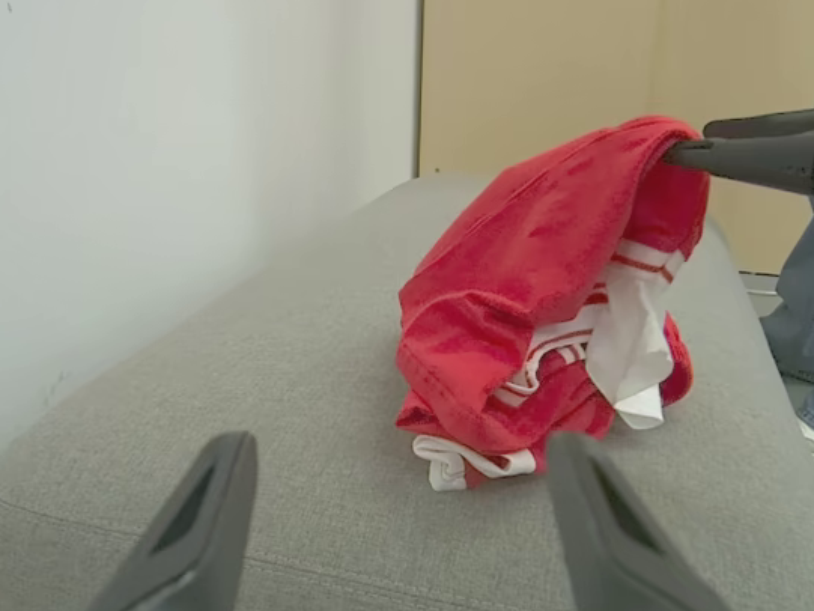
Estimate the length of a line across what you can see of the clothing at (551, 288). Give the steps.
Physical span ≈ 17.0 cm
Endpoints: (503, 171), (608, 429)
Span in pixels = √((608 − 503)² + (429 − 171)²) = 279 px
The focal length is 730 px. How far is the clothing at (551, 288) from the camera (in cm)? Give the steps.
Distance from the camera = focal length × physical span ÷ span in pixels = 730 × 17.0 ÷ 279 = 44.5 cm
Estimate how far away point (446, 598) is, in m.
0.395
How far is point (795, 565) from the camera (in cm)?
41.0
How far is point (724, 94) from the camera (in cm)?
194.3
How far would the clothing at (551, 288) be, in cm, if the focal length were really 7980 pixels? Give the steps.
Distance from the camera = focal length × physical span ÷ span in pixels = 7980 × 17.0 ÷ 279 = 486.2 cm
